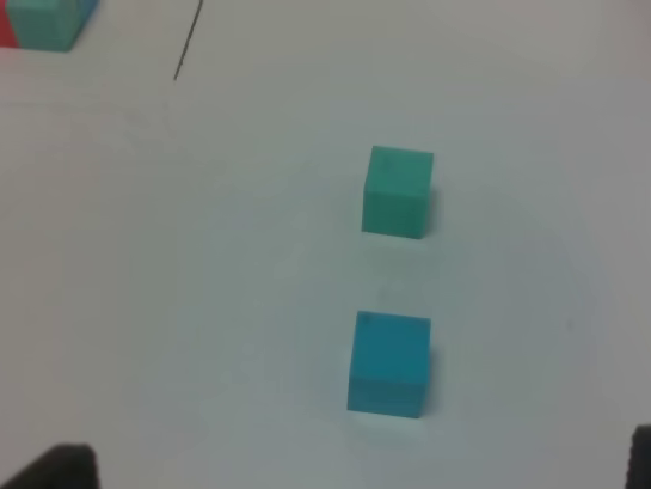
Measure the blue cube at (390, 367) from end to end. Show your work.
Physical size ≈ 5.5 cm
Endpoints: (385, 414), (396, 316)
Apparent size = √((396 − 385)² + (414 − 316)²) = 99 px
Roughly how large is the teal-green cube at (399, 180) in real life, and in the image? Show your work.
Physical size ≈ 5.7 cm
Endpoints: (392, 235), (403, 150)
Apparent size = √((403 − 392)² + (235 − 150)²) = 86 px
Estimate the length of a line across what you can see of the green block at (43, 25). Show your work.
Physical size ≈ 5.3 cm
Endpoints: (12, 25), (80, 25)
Apparent size = 80 − 12 = 68 px
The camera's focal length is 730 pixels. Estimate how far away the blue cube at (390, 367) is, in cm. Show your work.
Distance from the camera = focal length × physical size ÷ apparent size = 730 × 5.5 ÷ 99 = 40.6 cm
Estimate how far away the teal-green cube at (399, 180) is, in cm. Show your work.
Distance from the camera = focal length × physical size ÷ apparent size = 730 × 5.7 ÷ 86 = 48.4 cm
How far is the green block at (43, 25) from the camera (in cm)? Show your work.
Distance from the camera = focal length × physical size ÷ apparent size = 730 × 5.3 ÷ 68 = 56.9 cm
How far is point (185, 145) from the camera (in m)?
0.541
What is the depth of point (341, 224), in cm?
49.8
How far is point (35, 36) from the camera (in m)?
0.593
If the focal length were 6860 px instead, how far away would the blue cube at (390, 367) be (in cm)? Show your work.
Distance from the camera = focal length × physical size ÷ apparent size = 6860 × 5.5 ÷ 99 = 381.1 cm
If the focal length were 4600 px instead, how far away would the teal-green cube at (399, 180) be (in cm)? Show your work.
Distance from the camera = focal length × physical size ÷ apparent size = 4600 × 5.7 ÷ 86 = 304.9 cm
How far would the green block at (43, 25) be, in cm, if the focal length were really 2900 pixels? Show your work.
Distance from the camera = focal length × physical size ÷ apparent size = 2900 × 5.3 ÷ 68 = 226.0 cm
